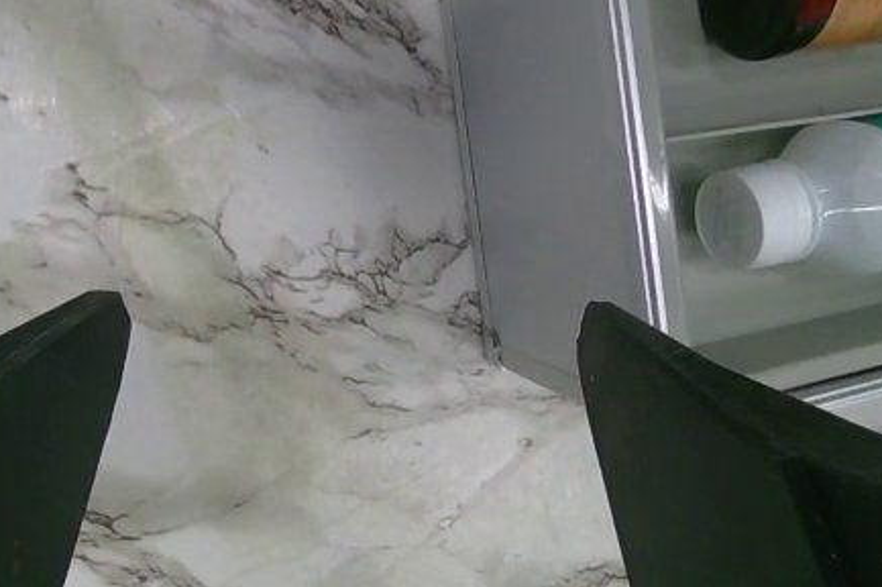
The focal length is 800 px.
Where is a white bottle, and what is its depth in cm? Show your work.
Location: (876, 192)
Opposite edges: (853, 120), (876, 271)
Span in pixels = √((876 − 853)² + (271 − 120)²) = 153 px
Physical span ≈ 4.2 cm
Depth = focal length × physical span / span in pixels = 800 × 4.2 / 153 = 22.0 cm
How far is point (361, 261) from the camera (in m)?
0.301
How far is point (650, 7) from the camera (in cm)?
24.0
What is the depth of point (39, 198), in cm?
27.2
